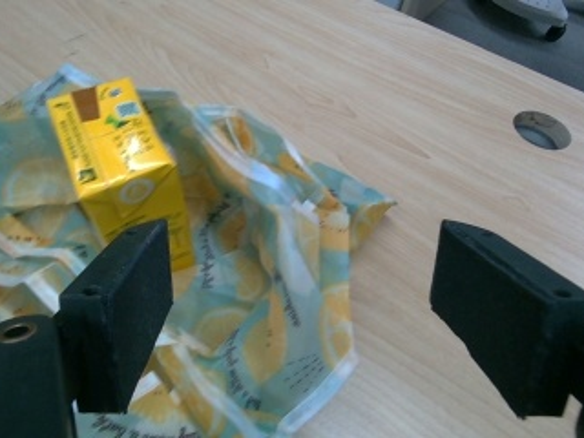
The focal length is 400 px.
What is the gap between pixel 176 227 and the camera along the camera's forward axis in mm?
197

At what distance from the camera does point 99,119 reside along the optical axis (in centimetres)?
16.9

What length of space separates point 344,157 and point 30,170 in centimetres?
22.1

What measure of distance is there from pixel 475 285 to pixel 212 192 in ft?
0.703

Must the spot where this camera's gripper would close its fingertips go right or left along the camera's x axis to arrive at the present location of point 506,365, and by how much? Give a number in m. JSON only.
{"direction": "right", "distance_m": 0.039}

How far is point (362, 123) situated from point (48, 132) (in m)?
0.239

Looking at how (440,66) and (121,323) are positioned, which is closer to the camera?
(121,323)

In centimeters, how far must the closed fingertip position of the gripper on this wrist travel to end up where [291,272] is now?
8.1

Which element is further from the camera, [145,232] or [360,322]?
[360,322]

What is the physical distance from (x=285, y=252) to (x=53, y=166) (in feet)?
0.510

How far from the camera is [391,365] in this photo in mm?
231

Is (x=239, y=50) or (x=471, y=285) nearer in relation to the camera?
(x=471, y=285)

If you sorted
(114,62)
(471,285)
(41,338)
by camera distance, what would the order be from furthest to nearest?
(114,62), (471,285), (41,338)

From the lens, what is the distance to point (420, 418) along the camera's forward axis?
0.217m

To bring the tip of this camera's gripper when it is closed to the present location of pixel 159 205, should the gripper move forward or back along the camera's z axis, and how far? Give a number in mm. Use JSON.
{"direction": "forward", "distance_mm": 65}

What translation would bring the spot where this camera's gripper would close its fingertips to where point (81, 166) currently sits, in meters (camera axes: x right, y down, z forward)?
(-0.087, -0.030, 0.042)

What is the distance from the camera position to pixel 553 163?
0.343m

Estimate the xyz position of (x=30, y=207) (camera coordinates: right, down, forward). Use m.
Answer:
(-0.162, -0.007, 0.234)

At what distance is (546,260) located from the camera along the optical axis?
0.286m

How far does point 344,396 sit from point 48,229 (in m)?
0.203

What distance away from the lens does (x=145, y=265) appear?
83mm

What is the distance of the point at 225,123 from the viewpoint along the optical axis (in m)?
0.235

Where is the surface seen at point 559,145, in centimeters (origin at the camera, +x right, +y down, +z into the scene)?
(23.1, -6.4, 35.7)

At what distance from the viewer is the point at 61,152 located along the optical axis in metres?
0.229

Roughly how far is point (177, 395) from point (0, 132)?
0.588 feet

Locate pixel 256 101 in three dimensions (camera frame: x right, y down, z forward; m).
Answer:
(-0.032, -0.104, 0.349)

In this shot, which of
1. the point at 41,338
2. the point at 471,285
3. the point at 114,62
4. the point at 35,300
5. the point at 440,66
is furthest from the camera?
the point at 440,66
